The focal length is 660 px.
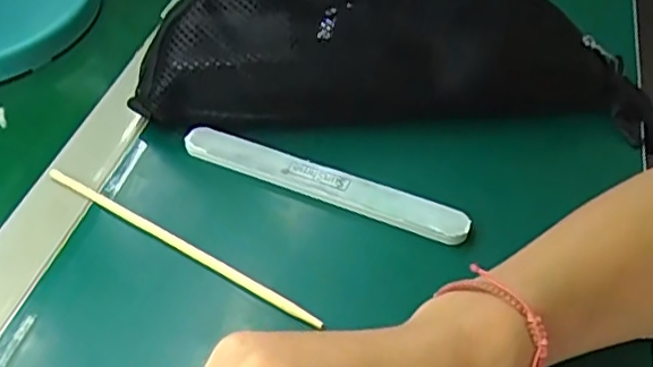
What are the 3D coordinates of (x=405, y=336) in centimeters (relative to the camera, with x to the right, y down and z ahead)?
(2.7, 5.4, 23.1)

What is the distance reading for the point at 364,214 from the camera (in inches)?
14.29

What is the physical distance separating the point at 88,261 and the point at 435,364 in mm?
212

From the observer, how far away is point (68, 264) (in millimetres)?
351

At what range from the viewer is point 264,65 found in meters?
0.392

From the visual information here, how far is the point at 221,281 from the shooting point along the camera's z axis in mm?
337

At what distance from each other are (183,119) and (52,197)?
0.287 ft

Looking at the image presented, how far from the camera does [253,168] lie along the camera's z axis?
0.386 m

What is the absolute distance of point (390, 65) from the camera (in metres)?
0.412

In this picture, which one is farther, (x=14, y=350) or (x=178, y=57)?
(x=178, y=57)

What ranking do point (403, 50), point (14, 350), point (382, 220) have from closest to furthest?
point (14, 350) → point (382, 220) → point (403, 50)

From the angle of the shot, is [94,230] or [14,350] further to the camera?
[94,230]

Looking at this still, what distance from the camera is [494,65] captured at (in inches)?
15.52

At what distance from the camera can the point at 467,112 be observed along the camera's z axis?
412 mm

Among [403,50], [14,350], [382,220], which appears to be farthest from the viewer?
[403,50]

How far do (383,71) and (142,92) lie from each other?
14.8 centimetres

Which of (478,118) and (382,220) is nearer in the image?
(382,220)

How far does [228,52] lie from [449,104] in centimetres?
14.0

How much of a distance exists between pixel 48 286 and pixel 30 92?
30.6 cm

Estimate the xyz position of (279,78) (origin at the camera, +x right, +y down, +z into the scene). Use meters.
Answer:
(-0.028, -0.063, 0.396)

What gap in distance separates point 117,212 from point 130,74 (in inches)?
3.88

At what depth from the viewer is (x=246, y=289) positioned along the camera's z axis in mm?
332

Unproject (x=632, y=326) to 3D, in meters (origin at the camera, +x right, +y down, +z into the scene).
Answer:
(0.134, 0.063, 0.290)
